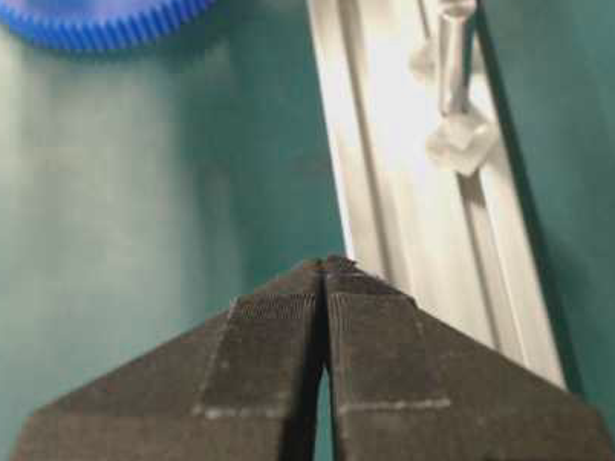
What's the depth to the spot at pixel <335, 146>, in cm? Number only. 36.1
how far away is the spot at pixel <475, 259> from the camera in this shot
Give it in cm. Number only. 33.5
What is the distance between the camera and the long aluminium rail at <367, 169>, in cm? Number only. 35.7
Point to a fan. no fan visible
